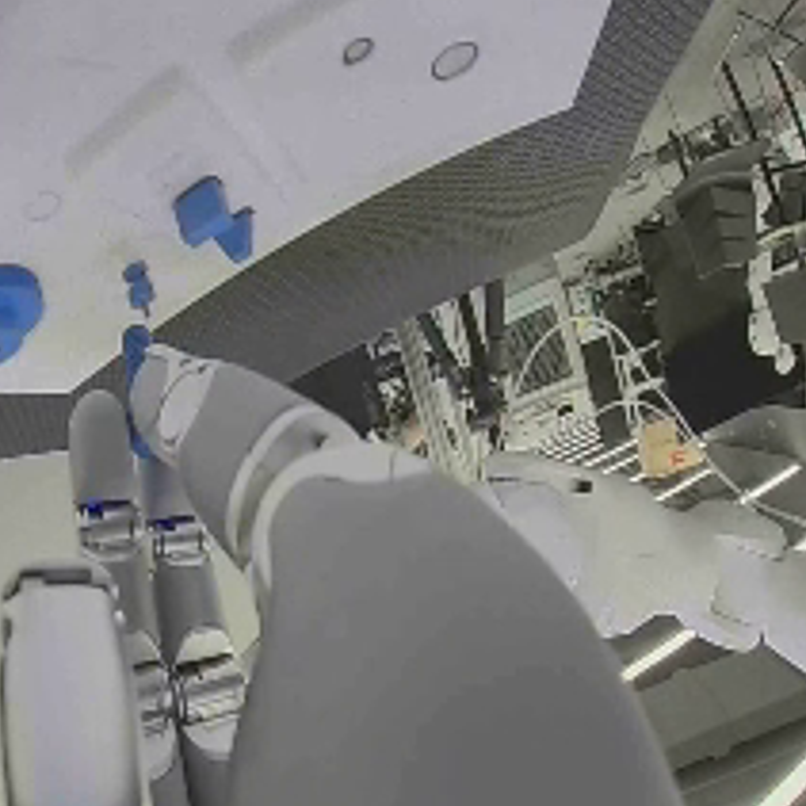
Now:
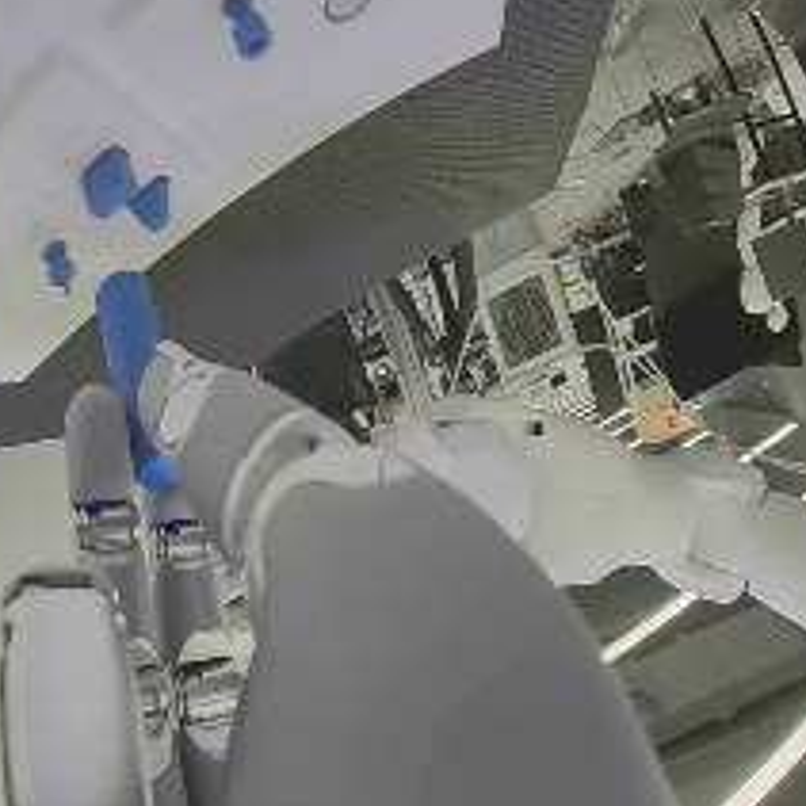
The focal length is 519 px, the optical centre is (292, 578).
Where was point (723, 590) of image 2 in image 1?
[740, 639]
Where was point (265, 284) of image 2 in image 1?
[313, 313]
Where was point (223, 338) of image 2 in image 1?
[264, 361]
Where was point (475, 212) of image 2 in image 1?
[514, 252]
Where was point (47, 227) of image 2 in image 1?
[131, 247]
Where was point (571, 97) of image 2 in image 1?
[620, 155]
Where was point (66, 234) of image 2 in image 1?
[148, 256]
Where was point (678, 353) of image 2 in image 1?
[684, 389]
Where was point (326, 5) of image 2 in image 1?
[434, 64]
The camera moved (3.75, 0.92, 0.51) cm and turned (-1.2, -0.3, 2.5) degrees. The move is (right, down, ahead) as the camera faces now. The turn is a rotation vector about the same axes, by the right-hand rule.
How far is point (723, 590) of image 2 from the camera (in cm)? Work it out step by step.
Match in image 1: (740, 639)
Lens distortion: too large to triangulate
Depth ≈ 37.2 cm
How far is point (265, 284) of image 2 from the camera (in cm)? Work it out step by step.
Match in image 1: (313, 313)
Lens distortion: too large to triangulate
Depth ≈ 44.9 cm
